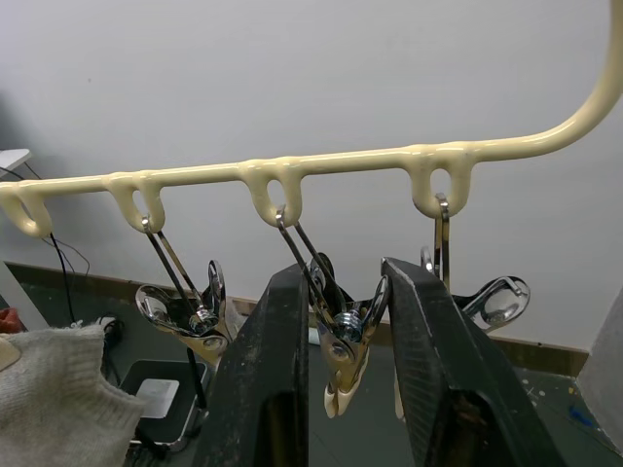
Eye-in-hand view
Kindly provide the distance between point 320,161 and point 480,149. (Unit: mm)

50 millimeters

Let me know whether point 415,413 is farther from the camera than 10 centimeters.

No

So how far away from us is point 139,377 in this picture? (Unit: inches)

39.9 inches

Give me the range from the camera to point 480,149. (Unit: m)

0.114 meters

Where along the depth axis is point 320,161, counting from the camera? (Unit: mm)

131 millimeters

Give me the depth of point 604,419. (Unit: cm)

83.0 centimeters

